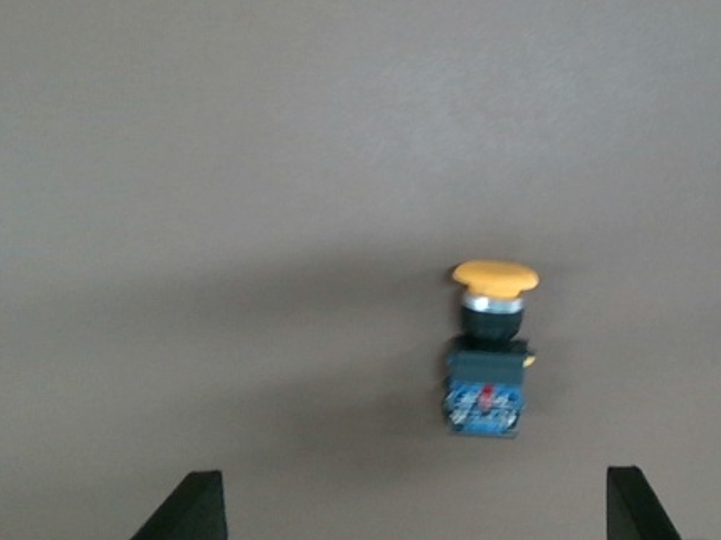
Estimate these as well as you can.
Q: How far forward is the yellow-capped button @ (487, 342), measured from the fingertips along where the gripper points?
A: 13.8 cm
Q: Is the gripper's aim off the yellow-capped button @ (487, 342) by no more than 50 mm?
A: yes
